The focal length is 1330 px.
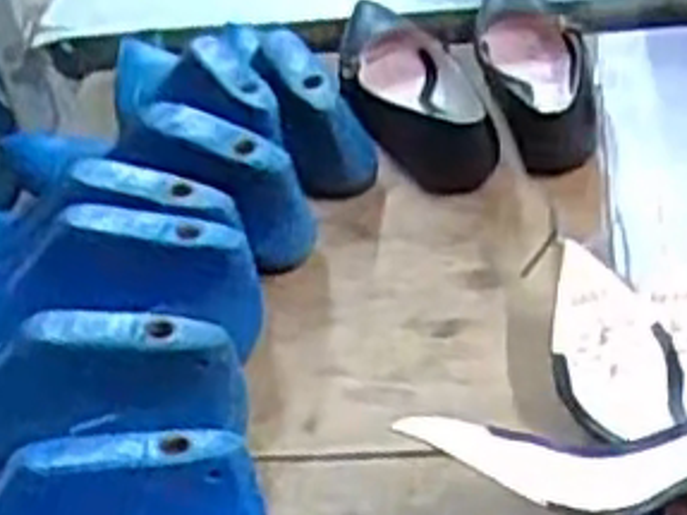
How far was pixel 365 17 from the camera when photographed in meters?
1.089

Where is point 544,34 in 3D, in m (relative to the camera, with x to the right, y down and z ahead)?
(0.160, -0.176, 1.054)

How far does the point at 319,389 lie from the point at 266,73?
0.809 feet

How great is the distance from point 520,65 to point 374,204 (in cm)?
21.5

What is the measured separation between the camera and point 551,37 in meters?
1.055

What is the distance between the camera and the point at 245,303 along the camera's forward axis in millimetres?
804

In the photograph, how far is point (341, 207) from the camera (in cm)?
93.4

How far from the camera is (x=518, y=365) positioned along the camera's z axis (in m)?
0.791

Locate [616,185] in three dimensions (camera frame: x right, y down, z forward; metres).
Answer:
(0.190, -0.050, 0.920)

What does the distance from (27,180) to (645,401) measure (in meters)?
0.499

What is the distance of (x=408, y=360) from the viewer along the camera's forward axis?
810mm

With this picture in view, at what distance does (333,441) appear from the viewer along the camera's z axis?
757mm

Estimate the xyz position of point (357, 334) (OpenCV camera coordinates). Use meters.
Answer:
(0.009, 0.048, 0.829)

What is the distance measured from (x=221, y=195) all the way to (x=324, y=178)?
0.118 m

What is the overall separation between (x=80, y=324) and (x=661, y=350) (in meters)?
0.321

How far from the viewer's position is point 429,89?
3.357ft

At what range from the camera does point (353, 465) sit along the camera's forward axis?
73.6 cm
